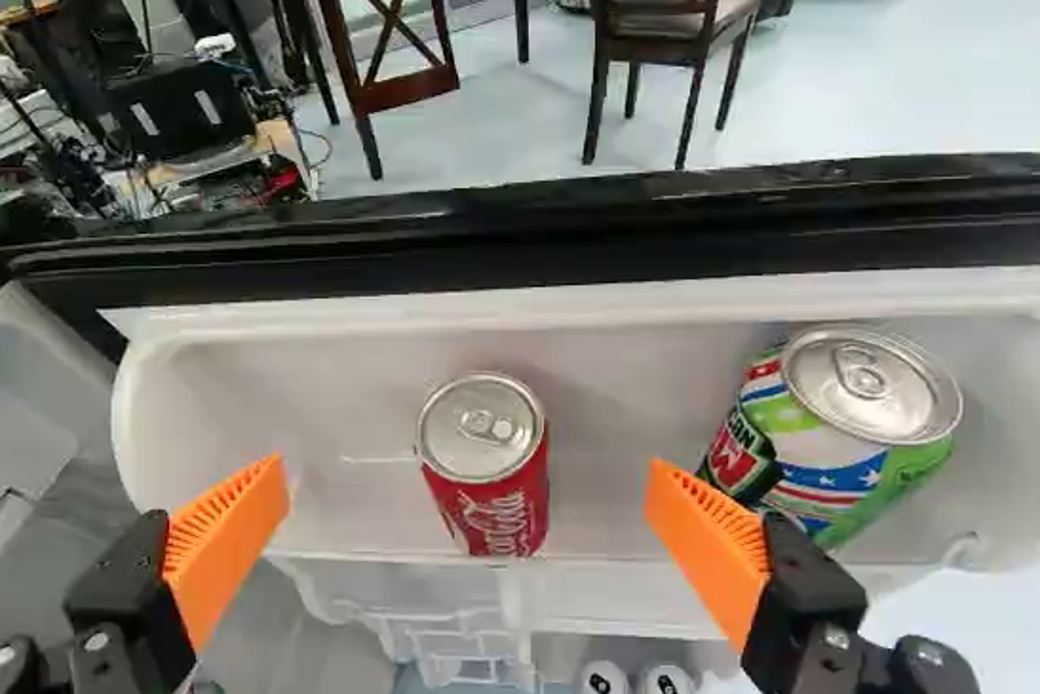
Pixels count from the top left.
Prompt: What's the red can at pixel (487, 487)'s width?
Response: 4.9 cm

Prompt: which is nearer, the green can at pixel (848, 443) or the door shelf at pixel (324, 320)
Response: the green can

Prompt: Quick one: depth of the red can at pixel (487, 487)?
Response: 17.3 cm

